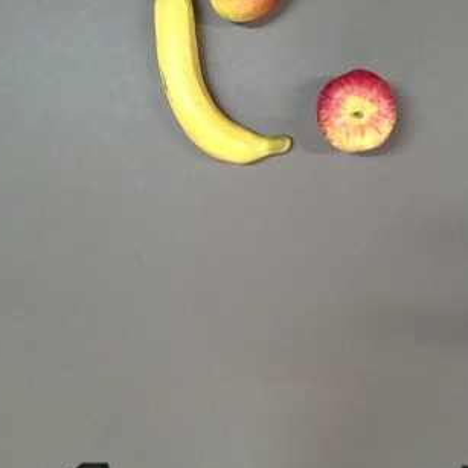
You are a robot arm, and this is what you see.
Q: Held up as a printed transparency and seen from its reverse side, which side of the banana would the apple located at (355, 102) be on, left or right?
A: left
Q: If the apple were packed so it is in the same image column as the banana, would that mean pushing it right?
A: no
